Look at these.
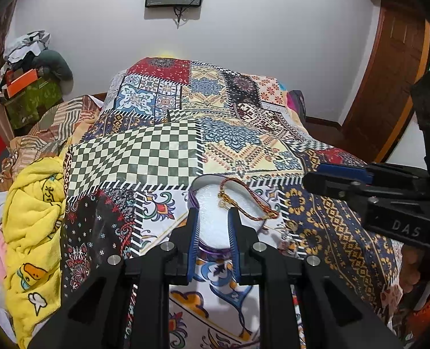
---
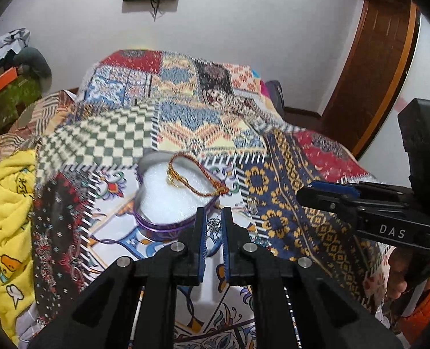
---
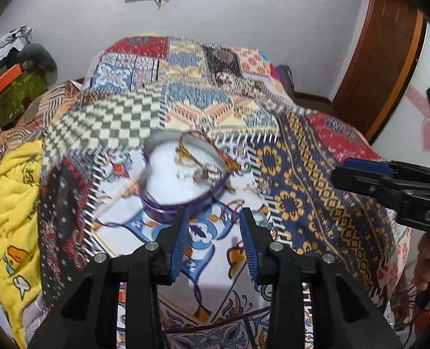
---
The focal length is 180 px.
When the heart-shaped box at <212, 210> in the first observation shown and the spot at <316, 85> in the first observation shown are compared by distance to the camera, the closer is the heart-shaped box at <212, 210> in the first observation shown.
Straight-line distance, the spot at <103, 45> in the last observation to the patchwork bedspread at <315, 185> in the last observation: 1.58 m.
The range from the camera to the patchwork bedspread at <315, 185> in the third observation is 0.23 m.
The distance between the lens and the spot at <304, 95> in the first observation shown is 1.54 m.
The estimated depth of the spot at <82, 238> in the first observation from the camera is 0.19 m.
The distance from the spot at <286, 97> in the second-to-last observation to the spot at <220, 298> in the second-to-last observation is 2.02 m.
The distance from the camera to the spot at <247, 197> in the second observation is 0.24 m.
